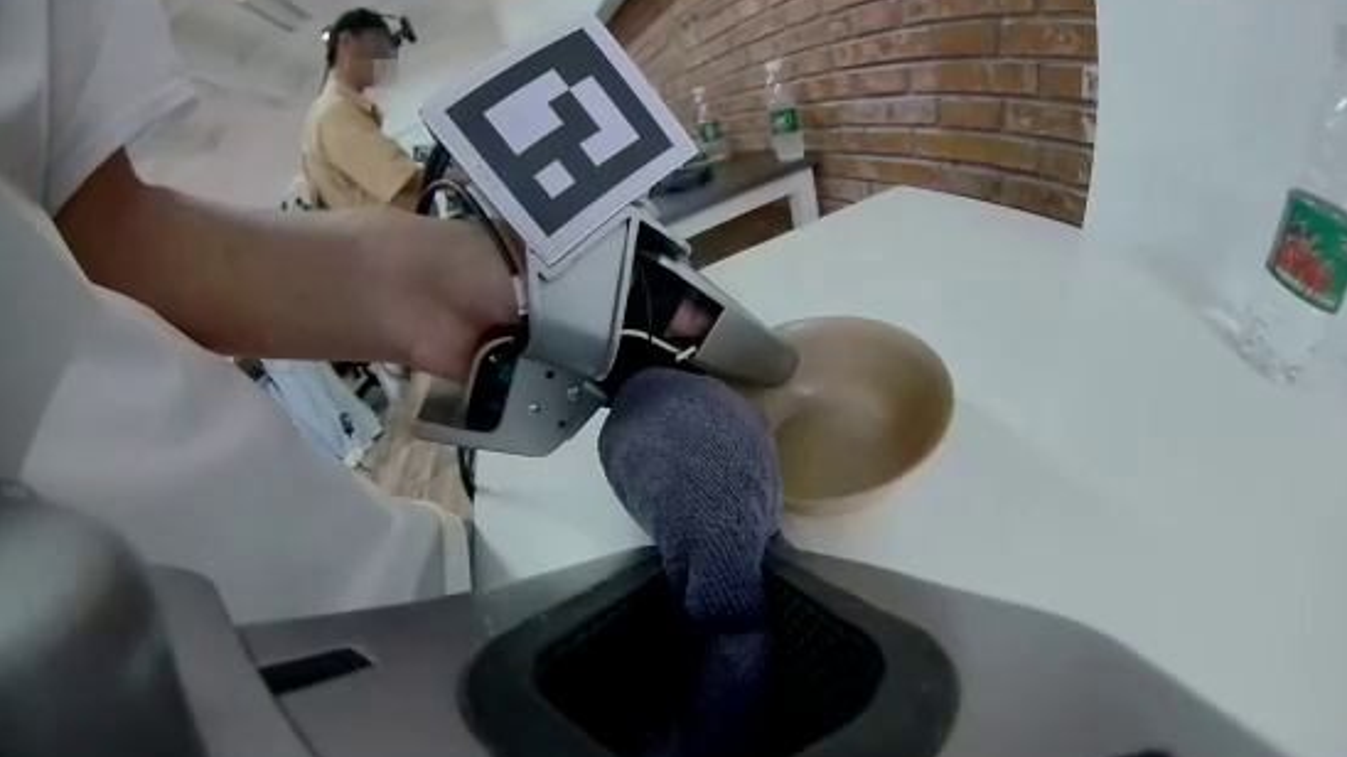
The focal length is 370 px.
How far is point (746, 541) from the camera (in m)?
0.091
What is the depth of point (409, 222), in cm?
10.7
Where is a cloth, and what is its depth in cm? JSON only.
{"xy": [687, 453], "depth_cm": 10.0}
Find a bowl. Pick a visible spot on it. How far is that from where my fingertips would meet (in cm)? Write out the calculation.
Where the fingertips would meet: pixel (693, 535), depth ≈ 10.7 cm
Bowl: pixel (866, 404), depth ≈ 19.9 cm
Forward = object depth - fingertip depth = 19.9 - 10.7 = 9.2 cm
Right of the fingertips ≈ 9.1 cm
Down from the fingertips ≈ -2.9 cm
Distance = √(forward² + right² + down²) = √(9.2² + 9.1² + (-2.9)²) = 13.3 cm
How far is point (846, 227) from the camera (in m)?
0.410
